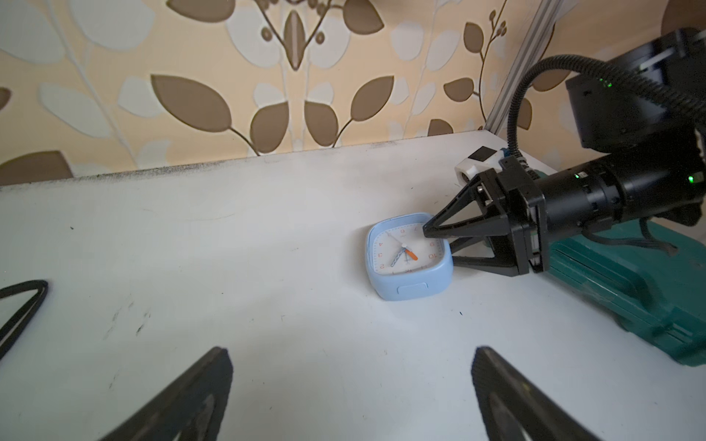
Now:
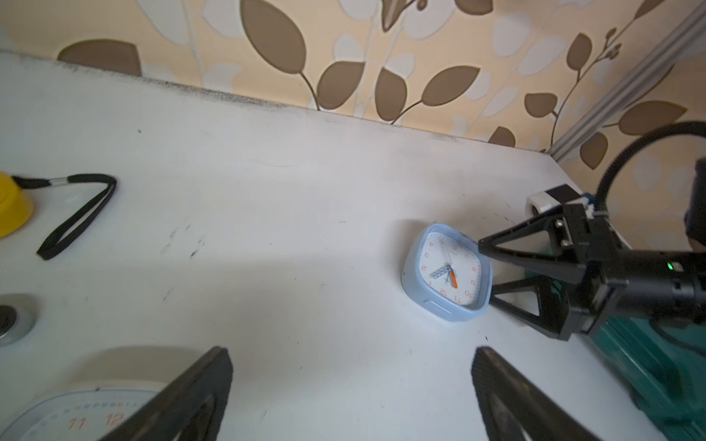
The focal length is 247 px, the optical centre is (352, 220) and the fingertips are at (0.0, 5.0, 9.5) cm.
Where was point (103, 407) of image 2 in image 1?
out of view
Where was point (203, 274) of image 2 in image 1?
[152, 344]
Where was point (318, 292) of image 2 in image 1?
[279, 324]
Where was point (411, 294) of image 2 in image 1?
[378, 292]
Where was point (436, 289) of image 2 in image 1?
[400, 272]
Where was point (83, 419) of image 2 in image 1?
out of view
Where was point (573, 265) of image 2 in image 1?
[497, 218]
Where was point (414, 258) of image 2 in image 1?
[368, 262]
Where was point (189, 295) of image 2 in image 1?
[139, 372]
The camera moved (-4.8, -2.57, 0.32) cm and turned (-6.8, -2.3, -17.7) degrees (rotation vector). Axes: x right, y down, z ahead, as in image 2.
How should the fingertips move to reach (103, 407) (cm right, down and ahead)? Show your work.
In image 1: out of view, so can't triangulate
Depth by eye ≈ 14.2 cm
Right of the camera ≈ -14.4 cm
Down from the camera ≈ 10.1 cm
From the fingertips = (right, down, depth) - fingertips = (-14.4, 10.1, 14.2) - (0.0, 5.0, 9.5) = (-14.4, 5.1, 4.7) cm
Would the fingertips close on that exact spot? no
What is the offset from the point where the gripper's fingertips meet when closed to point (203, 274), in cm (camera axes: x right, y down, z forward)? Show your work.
In image 1: (152, 344)
Lens distortion: small
With the camera's turn undone = (152, 344) rotated by (6.8, 2.3, 17.7) degrees = (153, 247)
Parallax in x = 153 - 203 = -50 px
Pixels from centre = 153 - 352 = -199 px
Depth = (focal length × move right - pixels from centre × move ahead) / parallax = (247 × (-4.8) - (-199) × 0.32) / (-50) = (-1185.6 - (-63.68)) / (-50) = -1121.92 / (-50) = 22.4 cm
Right of the camera ≈ -13.6 cm
Down from the camera ≈ 4.6 cm
From the fingertips = (right, down, depth) - fingertips = (-13.6, 4.6, 22.4) - (0.0, 5.0, 9.5) = (-13.6, -0.4, 12.9) cm
Would the fingertips close on that exact spot? no
